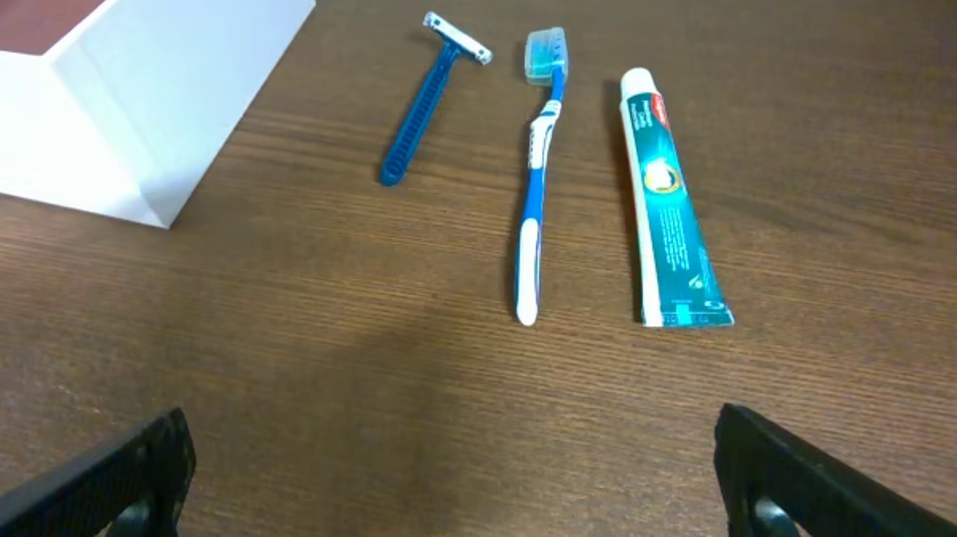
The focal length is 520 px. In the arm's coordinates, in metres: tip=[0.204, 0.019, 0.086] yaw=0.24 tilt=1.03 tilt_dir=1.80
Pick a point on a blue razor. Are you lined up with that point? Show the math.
Blue razor: at (458, 43)
Going straight down, the gripper lands at: (438, 513)
Offset right in the picture: about 0.009 m
Offset up in the picture: about 0.241 m
Picture right, in the arm's axes = (cos(yaw), sin(yaw)) = (cos(0.24), sin(0.24)) = (0.971, 0.238)
Picture up, in the arm's axes = (-sin(yaw), cos(yaw)) = (-0.238, 0.971)
Move = offset right * picture right + offset up * picture up = 0.009 * (0.971, 0.238) + 0.241 * (-0.238, 0.971) = (-0.049, 0.236) m
Goal = tip + move = (0.204, 0.019) + (-0.049, 0.236) = (0.155, 0.255) m
Length of the move = sqrt((-0.049)^2 + 0.236^2) = 0.241 m
Lined up (within 0.02 m)? 0.241 >= 0.02, so no
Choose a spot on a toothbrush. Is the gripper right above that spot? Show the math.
Toothbrush: at (547, 42)
Going straight down, the gripper lands at: (438, 513)
Offset right in the picture: about 0.061 m
Offset up in the picture: about 0.245 m
Picture right, in the arm's axes = (cos(yaw), sin(yaw)) = (cos(0.24), sin(0.24)) = (0.971, 0.238)
Picture up, in the arm's axes = (-sin(yaw), cos(yaw)) = (-0.238, 0.971)
Move = offset right * picture right + offset up * picture up = 0.061 * (0.971, 0.238) + 0.245 * (-0.238, 0.971) = (0.001, 0.252) m
Goal = tip + move = (0.204, 0.019) + (0.001, 0.252) = (0.205, 0.271) m
Length of the move = sqrt(0.001^2 + 0.252^2) = 0.252 m
Lined up (within 0.02 m)? 0.252 >= 0.02, so no
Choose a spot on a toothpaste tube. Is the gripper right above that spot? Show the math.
Toothpaste tube: at (681, 297)
Going straight down, the gripper lands at: (438, 513)
Offset right in the picture: about 0.099 m
Offset up in the picture: about 0.079 m
Picture right, in the arm's axes = (cos(yaw), sin(yaw)) = (cos(0.24), sin(0.24)) = (0.971, 0.238)
Picture up, in the arm's axes = (-sin(yaw), cos(yaw)) = (-0.238, 0.971)
Move = offset right * picture right + offset up * picture up = 0.099 * (0.971, 0.238) + 0.079 * (-0.238, 0.971) = (0.077, 0.100) m
Goal = tip + move = (0.204, 0.019) + (0.077, 0.100) = (0.281, 0.119) m
Length of the move = sqrt(0.077^2 + 0.100^2) = 0.126 m
Lined up (within 0.02 m)? 0.126 >= 0.02, so no
